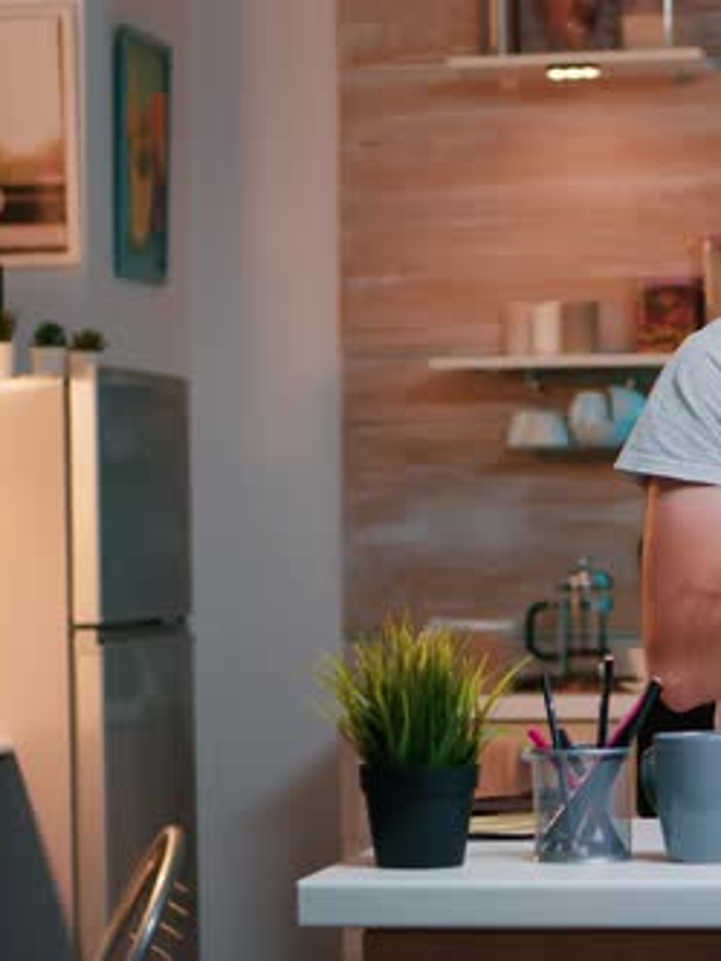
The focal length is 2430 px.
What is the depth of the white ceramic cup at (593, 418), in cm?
516.8
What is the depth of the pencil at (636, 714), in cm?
199.8
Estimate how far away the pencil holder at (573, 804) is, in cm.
192.9
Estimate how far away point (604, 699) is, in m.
2.010
